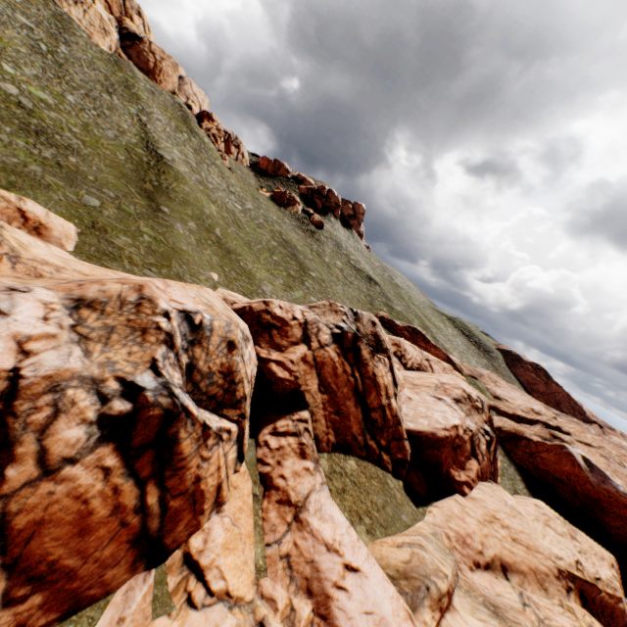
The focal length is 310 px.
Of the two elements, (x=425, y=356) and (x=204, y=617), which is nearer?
(x=204, y=617)

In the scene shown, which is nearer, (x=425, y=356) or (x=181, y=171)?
(x=181, y=171)

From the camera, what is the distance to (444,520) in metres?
21.2

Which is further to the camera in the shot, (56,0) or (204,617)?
(56,0)

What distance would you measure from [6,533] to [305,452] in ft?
40.8

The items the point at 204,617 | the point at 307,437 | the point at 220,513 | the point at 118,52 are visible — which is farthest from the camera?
the point at 118,52

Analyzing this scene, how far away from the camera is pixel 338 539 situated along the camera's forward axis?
14.7 metres

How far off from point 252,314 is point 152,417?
11654mm

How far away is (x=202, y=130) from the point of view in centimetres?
5391

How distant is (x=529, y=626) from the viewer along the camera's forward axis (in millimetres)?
16578

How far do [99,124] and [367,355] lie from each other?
116 ft

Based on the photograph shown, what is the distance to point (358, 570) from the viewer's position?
13.6 metres

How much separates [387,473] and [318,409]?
290 inches

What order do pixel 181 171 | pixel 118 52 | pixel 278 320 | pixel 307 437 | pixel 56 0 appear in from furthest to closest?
1. pixel 118 52
2. pixel 56 0
3. pixel 181 171
4. pixel 278 320
5. pixel 307 437

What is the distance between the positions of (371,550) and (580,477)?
112 ft

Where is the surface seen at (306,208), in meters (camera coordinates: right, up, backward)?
(-1.58, 22.65, -67.44)

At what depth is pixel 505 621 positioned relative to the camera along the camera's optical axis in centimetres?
1652

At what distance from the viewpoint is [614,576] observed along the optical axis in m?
24.3

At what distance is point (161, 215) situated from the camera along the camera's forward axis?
2856 cm

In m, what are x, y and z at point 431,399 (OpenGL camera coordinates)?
(11.26, -8.18, -29.91)

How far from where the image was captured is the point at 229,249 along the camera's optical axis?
1308 inches

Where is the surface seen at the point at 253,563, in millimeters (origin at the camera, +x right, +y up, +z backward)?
(-2471, -10267, -12859)

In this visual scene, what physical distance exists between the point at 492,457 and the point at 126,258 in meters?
35.3
